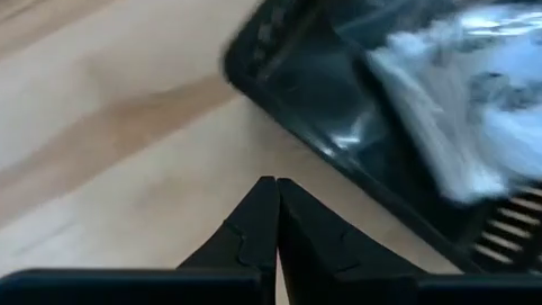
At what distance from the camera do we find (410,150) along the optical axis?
0.535 feet

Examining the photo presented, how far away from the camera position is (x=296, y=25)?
0.485 ft

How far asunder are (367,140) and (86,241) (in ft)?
0.40

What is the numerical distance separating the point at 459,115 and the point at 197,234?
115mm

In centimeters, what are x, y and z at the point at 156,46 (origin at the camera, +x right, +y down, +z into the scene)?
(-4.6, -4.2, 14.0)

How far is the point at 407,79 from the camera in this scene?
0.15m

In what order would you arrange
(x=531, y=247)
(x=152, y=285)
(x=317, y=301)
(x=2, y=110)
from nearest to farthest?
1. (x=152, y=285)
2. (x=317, y=301)
3. (x=2, y=110)
4. (x=531, y=247)

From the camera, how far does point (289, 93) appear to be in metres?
0.15

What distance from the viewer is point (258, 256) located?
0.06m

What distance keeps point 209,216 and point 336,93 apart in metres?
0.07

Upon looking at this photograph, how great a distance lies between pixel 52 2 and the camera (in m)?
0.13

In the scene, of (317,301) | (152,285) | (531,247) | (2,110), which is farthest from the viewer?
(531,247)

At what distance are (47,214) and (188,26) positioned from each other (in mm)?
92

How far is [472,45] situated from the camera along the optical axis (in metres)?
0.14

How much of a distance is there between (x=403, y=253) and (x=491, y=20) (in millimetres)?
103

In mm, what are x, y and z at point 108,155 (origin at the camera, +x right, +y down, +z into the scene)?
(-64, 1, 138)

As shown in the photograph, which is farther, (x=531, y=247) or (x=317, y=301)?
(x=531, y=247)

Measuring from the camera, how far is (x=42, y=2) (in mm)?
128

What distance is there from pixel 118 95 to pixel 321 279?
0.11m

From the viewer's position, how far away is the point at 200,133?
14.6 centimetres

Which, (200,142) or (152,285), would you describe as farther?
(200,142)

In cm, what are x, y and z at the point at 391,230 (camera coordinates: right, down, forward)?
(5.4, 3.5, 17.0)

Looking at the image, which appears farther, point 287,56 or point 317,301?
point 287,56
